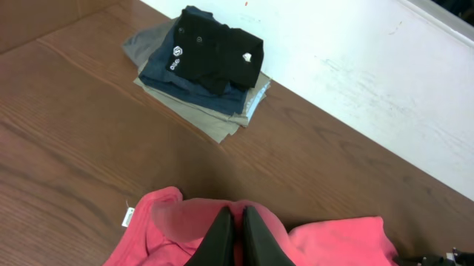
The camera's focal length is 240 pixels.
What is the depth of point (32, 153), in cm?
41.4
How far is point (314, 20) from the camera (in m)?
0.625
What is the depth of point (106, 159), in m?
0.454
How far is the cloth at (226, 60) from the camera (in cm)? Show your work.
Actual size: about 22.3 cm
Opposite edges: (174, 41), (258, 73)
Size in pixels = sqrt((258 - 174)^2 + (73 - 41)^2) = 90 px
Depth = focal length * actual size / size in pixels = 240 * 22.3 / 90 = 59.5 cm
